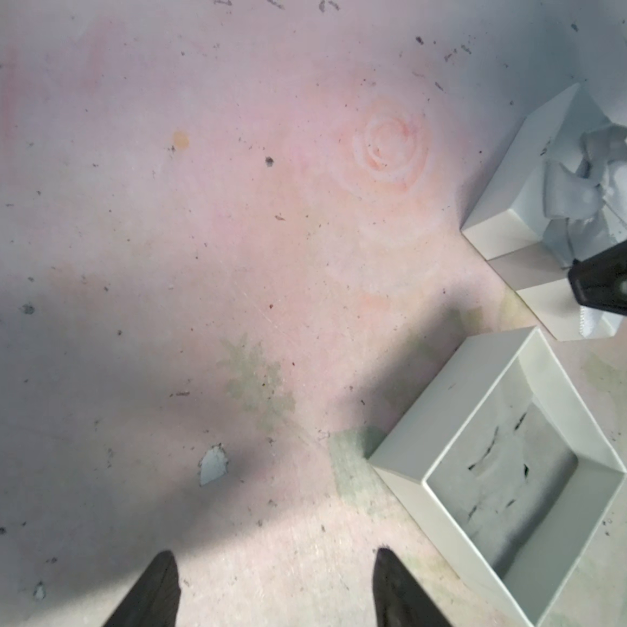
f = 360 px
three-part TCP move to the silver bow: 0.10 m to the right, 0.08 m up, 0.08 m forward.
